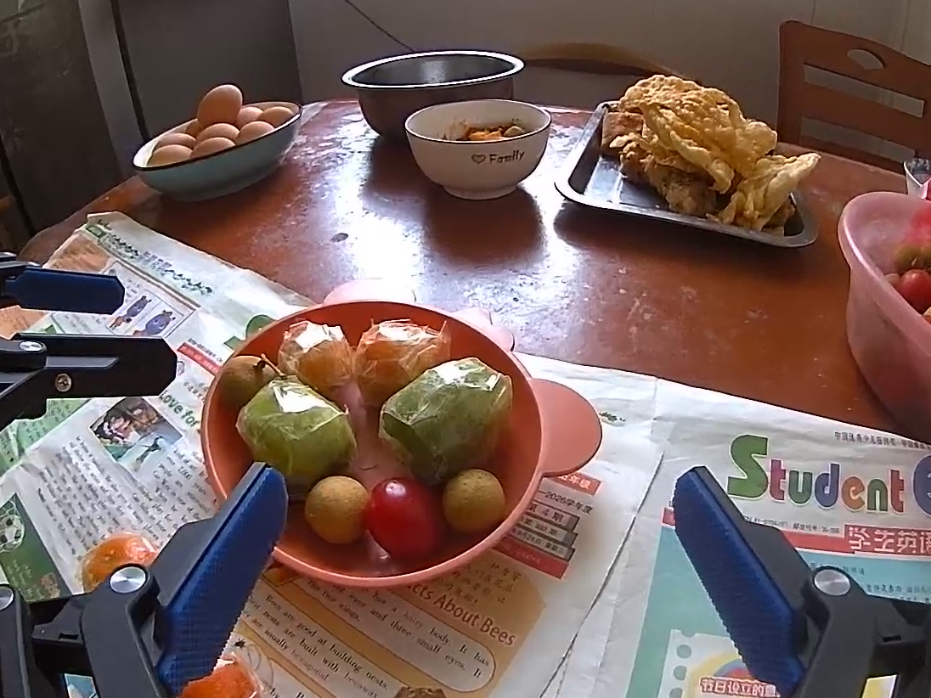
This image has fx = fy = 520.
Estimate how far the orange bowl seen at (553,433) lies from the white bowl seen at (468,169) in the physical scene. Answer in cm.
It's about 23.3 cm.

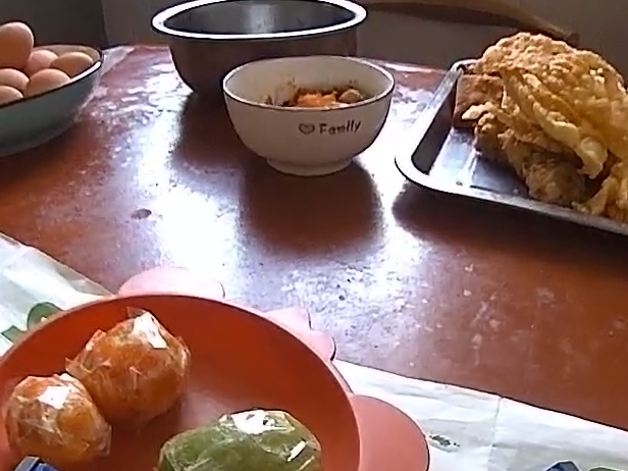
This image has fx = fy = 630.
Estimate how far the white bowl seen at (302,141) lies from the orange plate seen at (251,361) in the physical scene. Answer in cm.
It's about 17.3 cm.

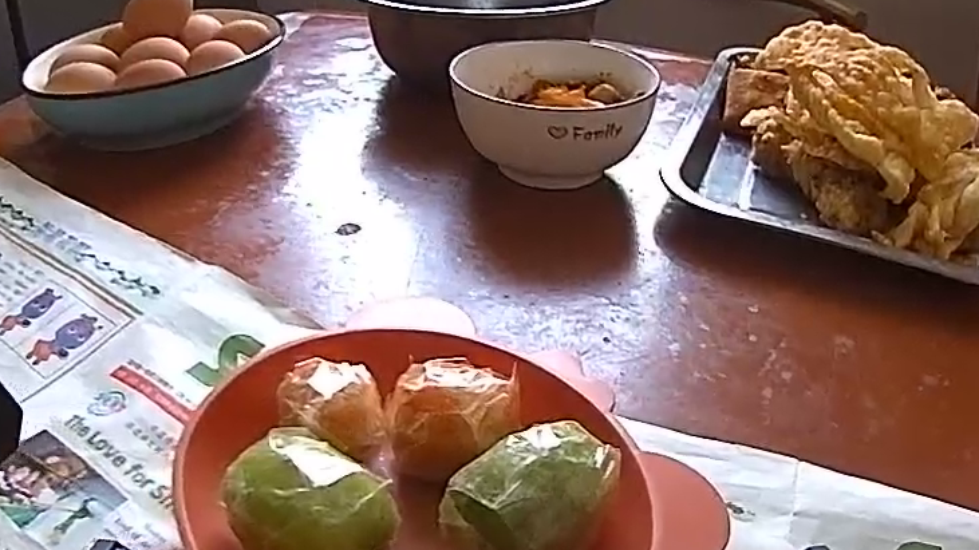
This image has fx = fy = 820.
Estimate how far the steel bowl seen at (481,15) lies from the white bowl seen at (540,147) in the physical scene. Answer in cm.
It's about 12.6 cm.

